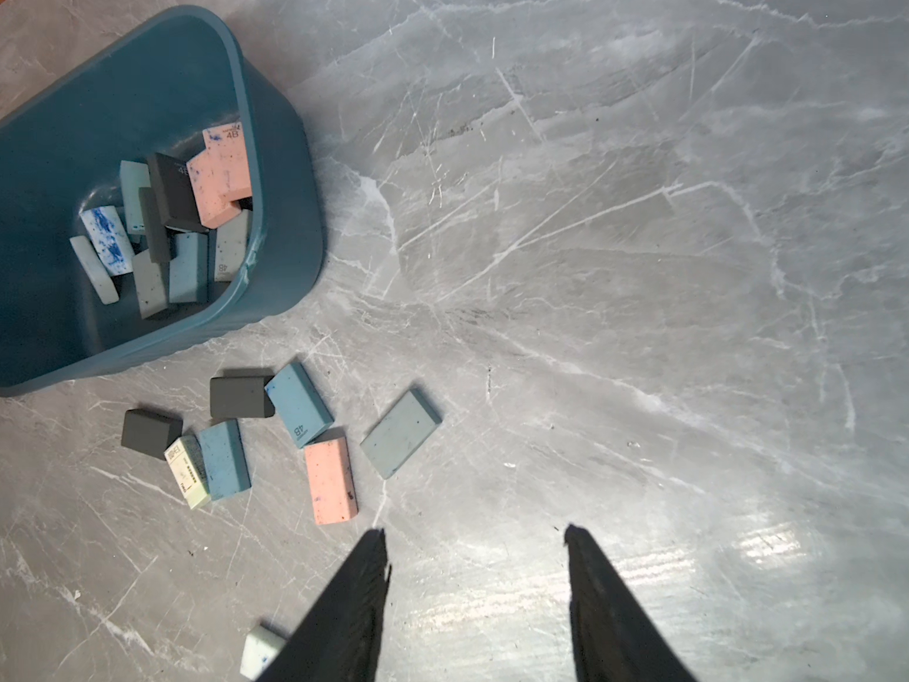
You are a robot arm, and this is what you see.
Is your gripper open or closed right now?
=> It's open.
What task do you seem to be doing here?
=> I seem to be moving small eraser-like blocks between the marbled surface and the teal bin.
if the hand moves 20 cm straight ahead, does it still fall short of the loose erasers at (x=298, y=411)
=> No
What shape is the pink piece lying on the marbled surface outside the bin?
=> It is a small rectangular block.
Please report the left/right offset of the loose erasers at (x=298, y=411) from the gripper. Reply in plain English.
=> Taken left-right from the claw, the loose erasers at (x=298, y=411) is located 11.1 cm left.
